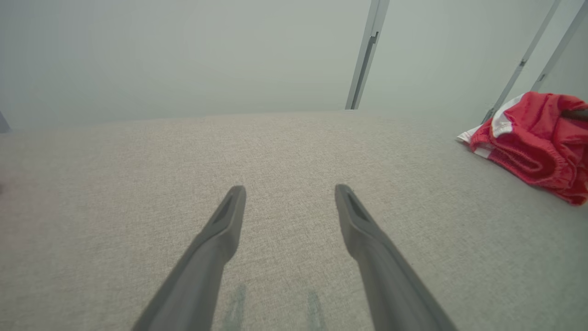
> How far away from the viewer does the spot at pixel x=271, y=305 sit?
14.0 cm
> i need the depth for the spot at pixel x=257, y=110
71.3 cm
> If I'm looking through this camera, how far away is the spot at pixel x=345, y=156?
29.2 cm
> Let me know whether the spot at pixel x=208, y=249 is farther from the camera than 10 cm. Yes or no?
no
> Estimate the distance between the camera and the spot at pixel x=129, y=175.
21.8 cm
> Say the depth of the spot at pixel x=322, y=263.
16.6 cm
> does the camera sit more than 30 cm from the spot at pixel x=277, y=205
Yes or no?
no
